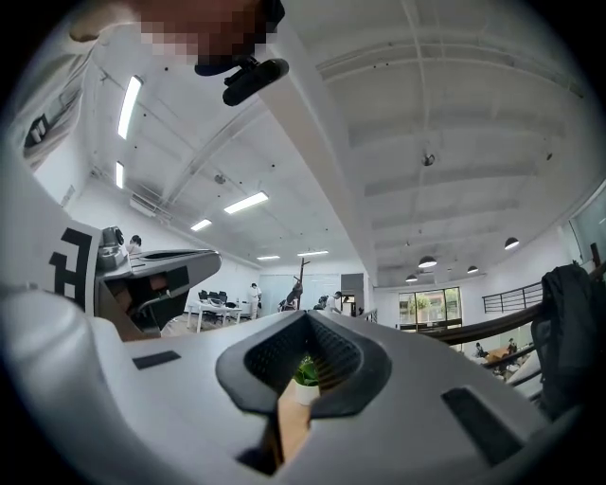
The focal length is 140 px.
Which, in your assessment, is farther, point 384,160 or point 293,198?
point 293,198

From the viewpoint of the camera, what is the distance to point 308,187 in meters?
3.14

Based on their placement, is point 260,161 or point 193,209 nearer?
point 260,161

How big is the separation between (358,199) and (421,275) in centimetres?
484.2

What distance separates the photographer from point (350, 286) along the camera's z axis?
5.04m

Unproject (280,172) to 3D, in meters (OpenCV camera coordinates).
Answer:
(-0.531, -1.419, 2.810)

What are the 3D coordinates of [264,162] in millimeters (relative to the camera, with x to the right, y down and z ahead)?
(-819, -1545, 2567)

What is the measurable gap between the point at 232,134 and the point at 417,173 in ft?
11.51

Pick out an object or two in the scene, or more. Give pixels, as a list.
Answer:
- plant (306,374)

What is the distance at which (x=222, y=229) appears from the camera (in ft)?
17.93

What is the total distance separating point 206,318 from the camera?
372.9cm

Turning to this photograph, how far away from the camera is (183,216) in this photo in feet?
14.24

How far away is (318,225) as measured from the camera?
4.65 metres

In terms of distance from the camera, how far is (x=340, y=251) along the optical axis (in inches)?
224.92

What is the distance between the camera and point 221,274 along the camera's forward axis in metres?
5.38

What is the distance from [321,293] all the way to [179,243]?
5.73 meters

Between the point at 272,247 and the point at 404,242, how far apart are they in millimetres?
5655
